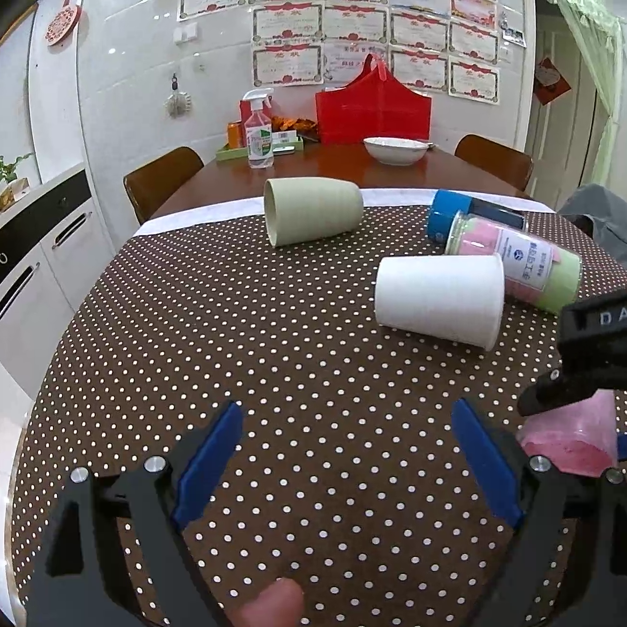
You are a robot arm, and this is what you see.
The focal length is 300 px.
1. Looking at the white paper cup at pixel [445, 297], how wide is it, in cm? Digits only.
6
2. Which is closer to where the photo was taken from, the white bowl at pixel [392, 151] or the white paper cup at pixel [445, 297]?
white paper cup
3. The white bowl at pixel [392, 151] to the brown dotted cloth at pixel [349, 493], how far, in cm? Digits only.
70
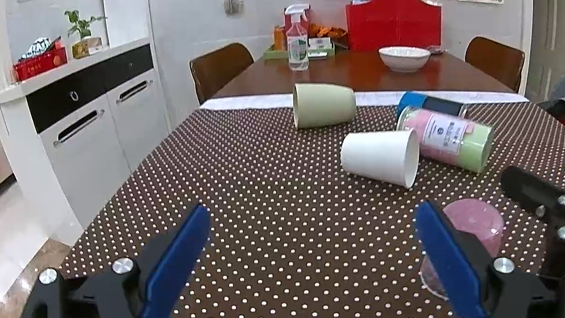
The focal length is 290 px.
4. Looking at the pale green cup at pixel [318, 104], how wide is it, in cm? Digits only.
7
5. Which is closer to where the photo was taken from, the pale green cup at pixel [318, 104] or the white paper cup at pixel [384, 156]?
white paper cup
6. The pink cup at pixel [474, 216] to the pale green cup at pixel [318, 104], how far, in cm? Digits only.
34
